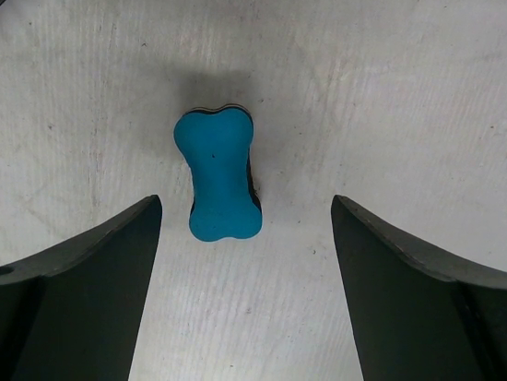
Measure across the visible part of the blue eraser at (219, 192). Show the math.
True size ≈ 6.9 cm
Edges: (211, 110), (224, 237)
Apparent size = √((224 − 211)² + (237 − 110)²) = 128 px
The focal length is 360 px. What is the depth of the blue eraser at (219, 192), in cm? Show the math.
Depth = focal length × true size ÷ apparent size = 360 × 6.9 ÷ 128 = 19.4 cm
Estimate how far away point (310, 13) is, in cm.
18.0
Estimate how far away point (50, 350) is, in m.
0.070
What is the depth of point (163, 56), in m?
0.186
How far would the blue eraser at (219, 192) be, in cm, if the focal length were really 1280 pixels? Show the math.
Depth = focal length × true size ÷ apparent size = 1280 × 6.9 ÷ 128 = 69.0 cm
